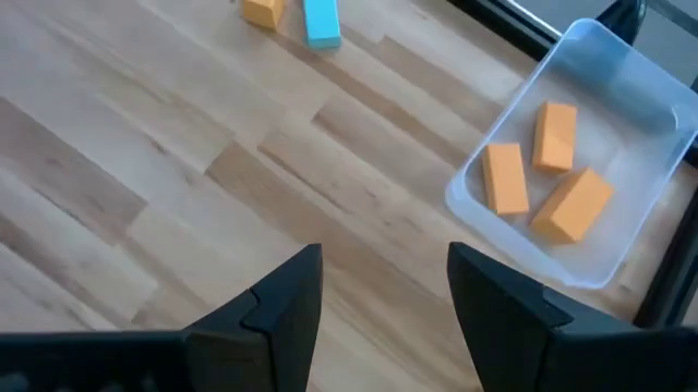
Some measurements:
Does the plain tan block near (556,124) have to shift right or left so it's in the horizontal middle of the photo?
left
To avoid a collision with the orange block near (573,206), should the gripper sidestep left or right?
left
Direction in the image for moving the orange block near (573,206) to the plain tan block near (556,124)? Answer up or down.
up
